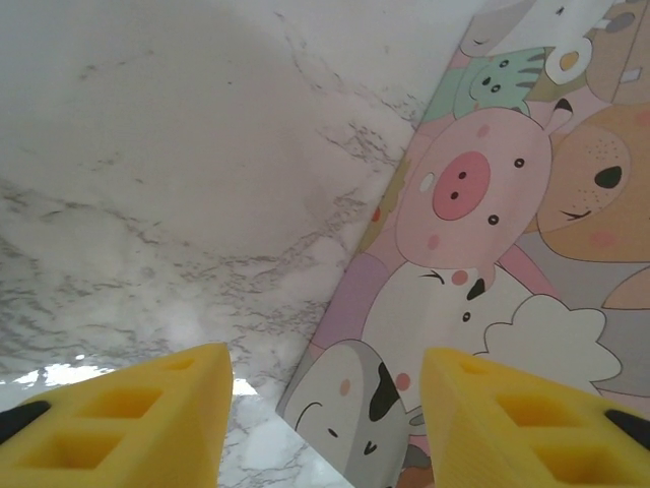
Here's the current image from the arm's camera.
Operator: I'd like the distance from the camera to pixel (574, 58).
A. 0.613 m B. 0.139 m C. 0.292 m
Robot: B
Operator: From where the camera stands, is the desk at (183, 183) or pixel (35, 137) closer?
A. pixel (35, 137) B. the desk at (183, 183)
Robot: A
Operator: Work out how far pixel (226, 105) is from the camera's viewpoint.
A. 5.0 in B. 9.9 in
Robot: A
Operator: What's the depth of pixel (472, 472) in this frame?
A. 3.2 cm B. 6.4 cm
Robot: B
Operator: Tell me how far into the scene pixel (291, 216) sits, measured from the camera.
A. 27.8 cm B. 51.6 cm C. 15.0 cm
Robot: C
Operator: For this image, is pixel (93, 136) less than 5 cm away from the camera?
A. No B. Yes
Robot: A
